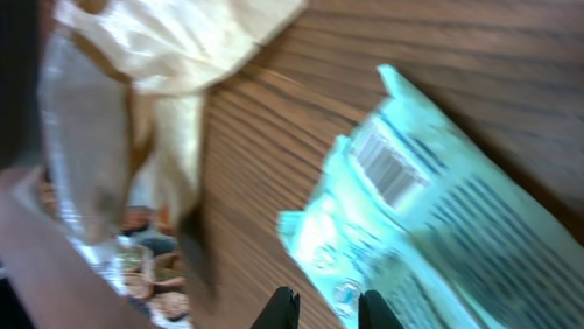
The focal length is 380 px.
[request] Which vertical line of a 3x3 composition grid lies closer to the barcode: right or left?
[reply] Right.
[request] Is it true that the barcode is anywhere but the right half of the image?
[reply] No.
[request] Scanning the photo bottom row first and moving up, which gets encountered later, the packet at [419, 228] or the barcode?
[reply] The barcode.
